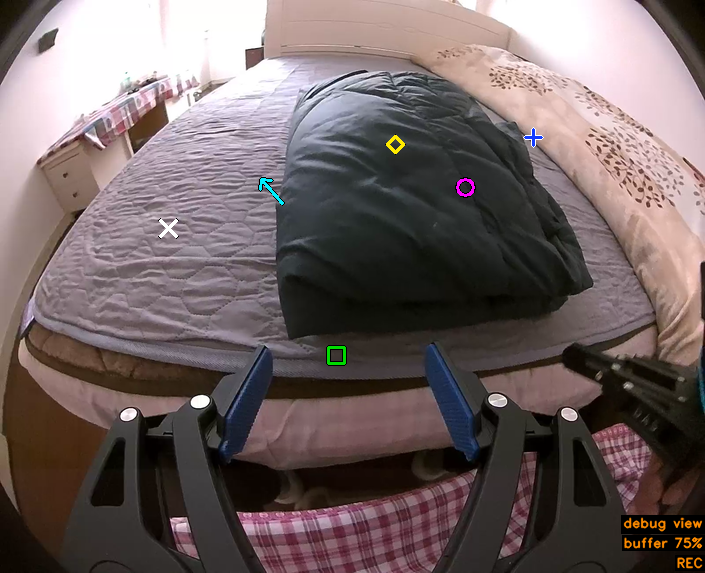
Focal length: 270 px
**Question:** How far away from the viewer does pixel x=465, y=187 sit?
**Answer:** 0.147 meters

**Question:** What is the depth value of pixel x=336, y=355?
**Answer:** 0.186 meters

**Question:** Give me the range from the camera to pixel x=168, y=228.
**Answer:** 0.251 meters

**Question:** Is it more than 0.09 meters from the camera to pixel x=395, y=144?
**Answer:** yes

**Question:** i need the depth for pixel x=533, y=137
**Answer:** 0.551 meters

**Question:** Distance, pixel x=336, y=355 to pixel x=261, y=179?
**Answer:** 0.243 meters

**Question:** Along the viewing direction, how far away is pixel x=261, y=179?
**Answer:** 0.311 meters

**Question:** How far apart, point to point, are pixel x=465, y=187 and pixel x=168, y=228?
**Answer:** 0.296 meters

